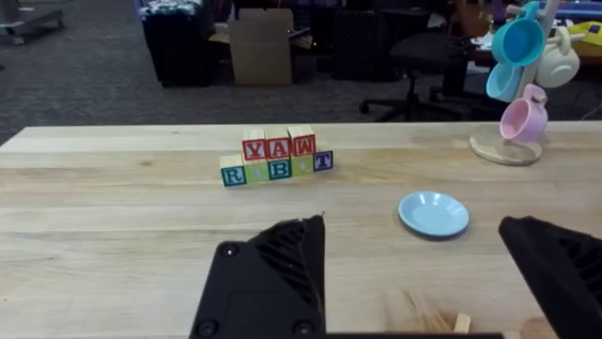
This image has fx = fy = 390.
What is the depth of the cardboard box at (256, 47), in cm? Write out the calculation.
True span ≈ 45.3 cm
Edge pixels: (230, 47), (289, 47)
Span in pixels = 289 − 230 = 59 px
Depth = focal length × true span / span in pixels = 390 × 45.3 / 59 = 299.4 cm
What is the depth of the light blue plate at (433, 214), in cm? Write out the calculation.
True span ≈ 7.9 cm
Edge pixels: (399, 213), (467, 213)
Span in pixels = 467 − 399 = 68 px
Depth = focal length × true span / span in pixels = 390 × 7.9 / 68 = 45.3 cm
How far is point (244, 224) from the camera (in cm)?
45.4
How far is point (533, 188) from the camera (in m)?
0.51
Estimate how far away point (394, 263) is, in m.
0.40
